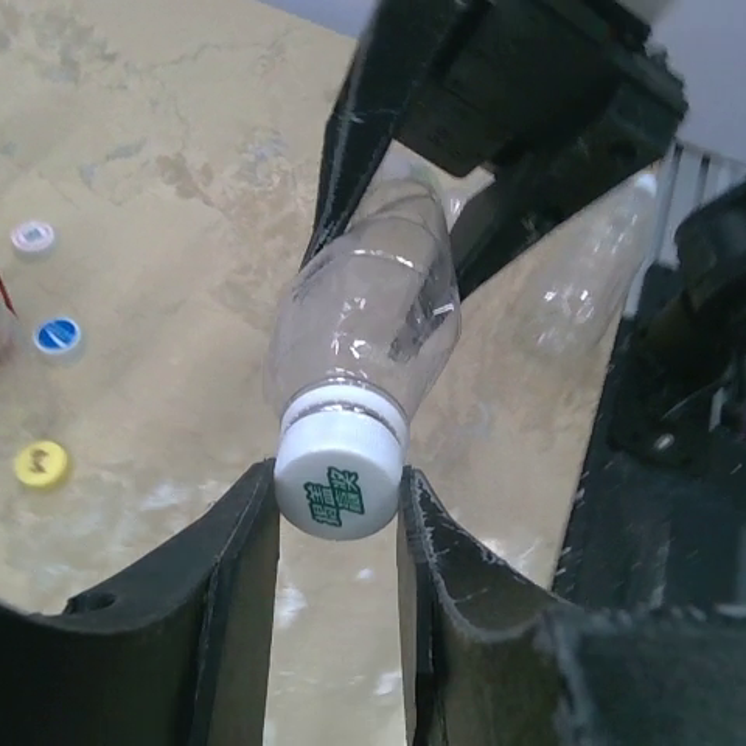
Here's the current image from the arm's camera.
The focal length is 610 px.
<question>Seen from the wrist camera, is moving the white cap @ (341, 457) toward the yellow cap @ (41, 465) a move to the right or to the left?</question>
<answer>Left.</answer>
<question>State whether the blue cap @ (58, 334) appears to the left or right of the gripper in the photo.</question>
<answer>Left.</answer>
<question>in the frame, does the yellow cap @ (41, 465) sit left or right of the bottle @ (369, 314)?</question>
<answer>Left.</answer>
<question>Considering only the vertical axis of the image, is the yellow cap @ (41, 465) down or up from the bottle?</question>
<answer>Down.</answer>
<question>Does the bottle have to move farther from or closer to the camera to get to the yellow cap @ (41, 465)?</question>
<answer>Farther.</answer>
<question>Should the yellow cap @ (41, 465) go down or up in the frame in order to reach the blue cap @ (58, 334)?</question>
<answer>Up.</answer>
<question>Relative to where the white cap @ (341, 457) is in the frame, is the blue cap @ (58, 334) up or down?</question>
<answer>Up.</answer>
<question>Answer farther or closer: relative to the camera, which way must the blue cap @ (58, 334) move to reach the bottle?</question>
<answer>Closer.</answer>
